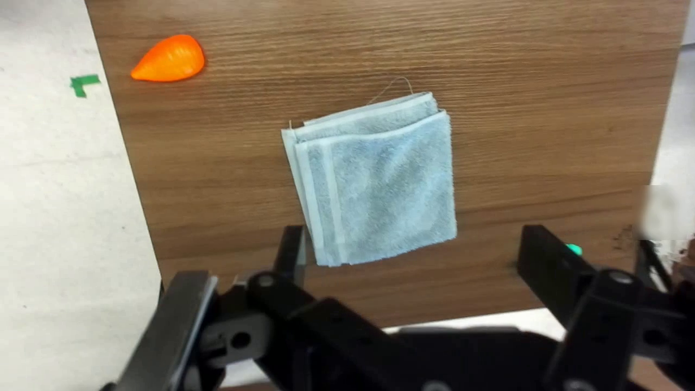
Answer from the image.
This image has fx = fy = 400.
The distance between the lens and the towel at [385, 190] is 18.1 inches.
The segment joining the spot at [259, 164] and the towel at [385, 190] has a length of 5.8 inches.
Of the spot at [221, 279] and the spot at [111, 34], nearest the camera position is the spot at [111, 34].
Measured from the camera, the closer of the spot at [404, 283] and the spot at [259, 164] is the spot at [259, 164].
The distance between the lens and the spot at [474, 53] is 16.8 inches.
From the spot at [474, 53] to the spot at [453, 203] it is 6.7 inches.
The estimated depth of the spot at [453, 203] from the camera is 18.9 inches.
